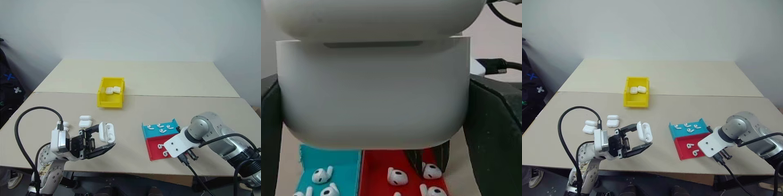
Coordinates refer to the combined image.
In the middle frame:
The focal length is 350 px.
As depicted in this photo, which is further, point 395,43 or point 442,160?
point 442,160

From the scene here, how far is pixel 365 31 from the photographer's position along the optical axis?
7.7 centimetres

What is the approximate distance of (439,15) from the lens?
0.075m

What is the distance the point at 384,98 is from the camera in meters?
0.089

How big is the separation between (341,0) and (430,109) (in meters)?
0.036

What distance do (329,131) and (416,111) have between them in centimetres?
2.3

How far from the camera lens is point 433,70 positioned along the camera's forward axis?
88mm

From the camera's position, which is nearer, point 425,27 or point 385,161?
point 425,27

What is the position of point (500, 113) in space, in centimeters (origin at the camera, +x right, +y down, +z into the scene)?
(2.3, 0.3, 7.9)

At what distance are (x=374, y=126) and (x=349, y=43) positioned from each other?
0.022 meters

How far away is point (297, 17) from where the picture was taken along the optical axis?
72mm

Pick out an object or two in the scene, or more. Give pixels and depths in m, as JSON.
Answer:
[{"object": "white case", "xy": [373, 77], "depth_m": 0.087}]

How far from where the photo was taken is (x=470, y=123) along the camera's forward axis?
9.5 cm

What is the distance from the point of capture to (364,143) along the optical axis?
93 millimetres

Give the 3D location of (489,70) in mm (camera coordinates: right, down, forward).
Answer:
(91, -26, 350)

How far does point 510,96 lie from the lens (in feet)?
0.265

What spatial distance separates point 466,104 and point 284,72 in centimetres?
4.7

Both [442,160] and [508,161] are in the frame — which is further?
[442,160]
